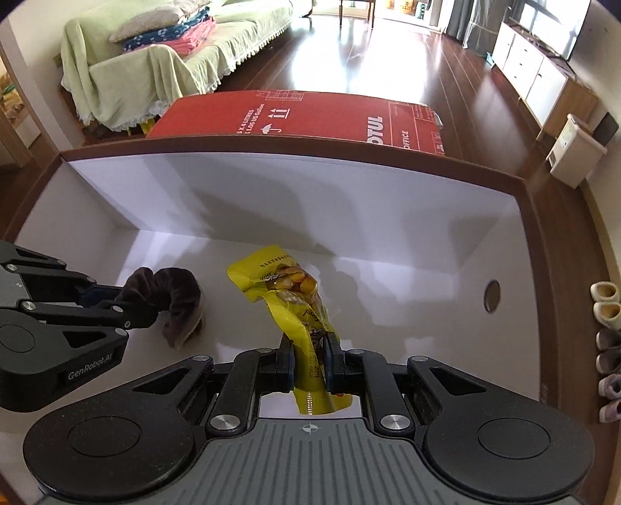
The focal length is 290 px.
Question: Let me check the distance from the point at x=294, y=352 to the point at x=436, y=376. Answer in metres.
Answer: Just about 0.059 m.

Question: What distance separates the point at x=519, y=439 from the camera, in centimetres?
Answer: 4.0 cm, roughly.

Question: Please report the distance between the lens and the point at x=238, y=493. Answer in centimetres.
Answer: Estimated at 3.5 cm.

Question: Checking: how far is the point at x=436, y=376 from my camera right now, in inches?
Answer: The point at x=436, y=376 sits about 3.1 in away.

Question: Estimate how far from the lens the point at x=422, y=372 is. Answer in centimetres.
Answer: Roughly 7.7 cm from the viewpoint.

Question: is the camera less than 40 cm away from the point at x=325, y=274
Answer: yes

